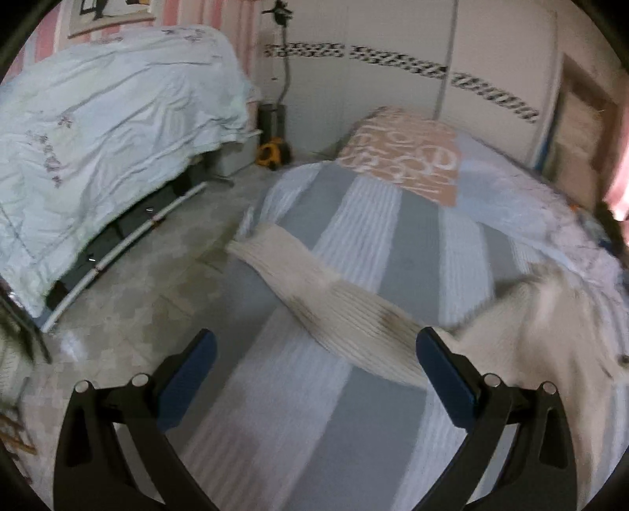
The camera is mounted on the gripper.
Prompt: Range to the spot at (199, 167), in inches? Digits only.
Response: 65.0

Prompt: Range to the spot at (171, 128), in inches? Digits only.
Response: 37.6

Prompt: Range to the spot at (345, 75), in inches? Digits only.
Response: 71.2

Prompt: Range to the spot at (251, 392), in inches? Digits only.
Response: 7.2

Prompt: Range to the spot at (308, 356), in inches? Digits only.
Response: 8.4

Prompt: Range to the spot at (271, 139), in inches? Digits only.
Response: 82.1

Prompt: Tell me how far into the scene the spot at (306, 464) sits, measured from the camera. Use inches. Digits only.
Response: 5.6

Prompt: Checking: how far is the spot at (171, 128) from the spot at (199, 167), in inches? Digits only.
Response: 28.3

